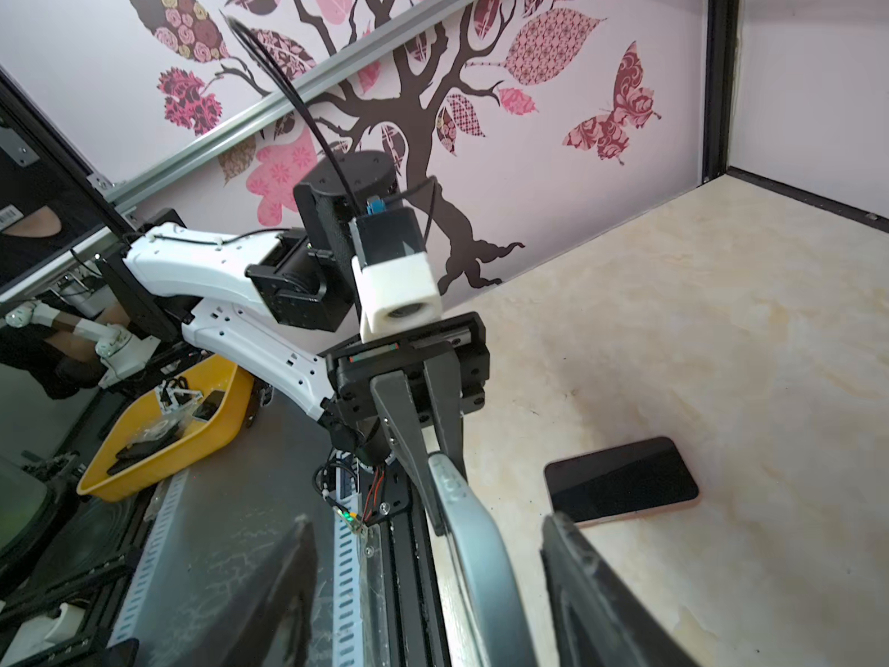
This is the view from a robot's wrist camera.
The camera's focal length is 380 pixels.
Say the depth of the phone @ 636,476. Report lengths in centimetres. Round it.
The phone @ 636,476 sits about 41 centimetres away.
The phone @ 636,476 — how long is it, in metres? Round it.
Around 0.14 metres long.
